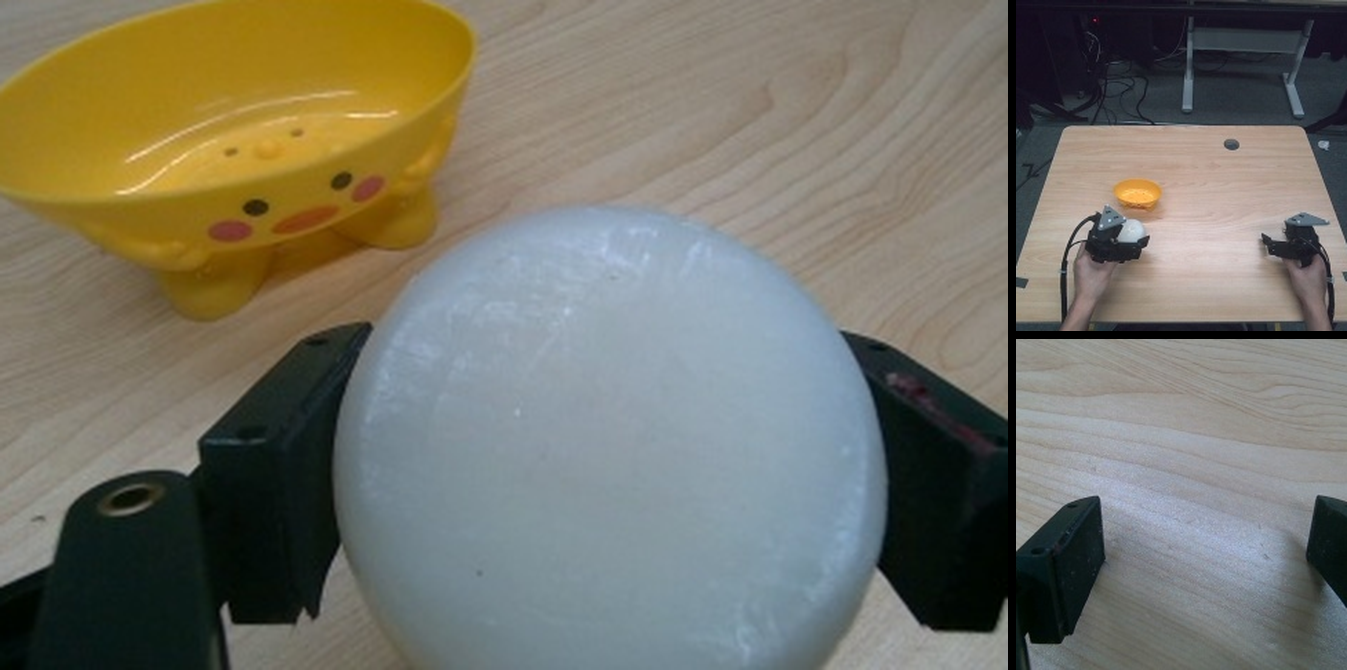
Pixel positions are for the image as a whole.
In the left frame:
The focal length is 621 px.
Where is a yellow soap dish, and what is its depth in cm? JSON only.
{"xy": [227, 121], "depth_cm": 18.7}
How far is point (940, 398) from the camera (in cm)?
7.4
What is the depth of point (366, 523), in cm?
6.9
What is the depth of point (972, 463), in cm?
6.5
